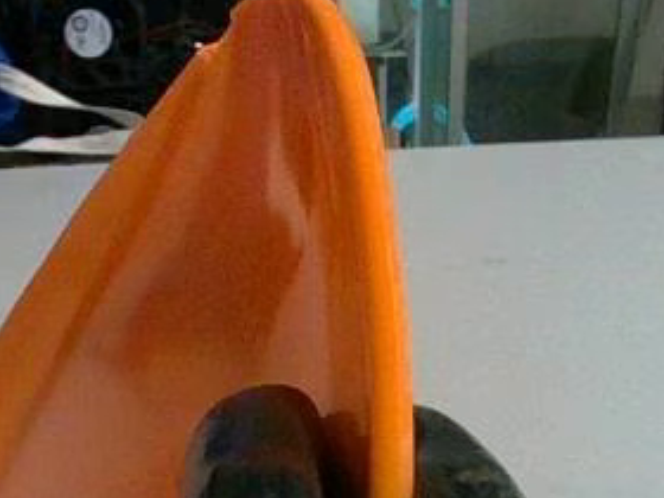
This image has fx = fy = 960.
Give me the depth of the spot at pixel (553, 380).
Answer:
39.5 cm
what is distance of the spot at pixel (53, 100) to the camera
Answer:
84.9 cm
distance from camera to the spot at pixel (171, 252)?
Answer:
16.5 cm
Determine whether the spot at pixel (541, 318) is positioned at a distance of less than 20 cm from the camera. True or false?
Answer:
False
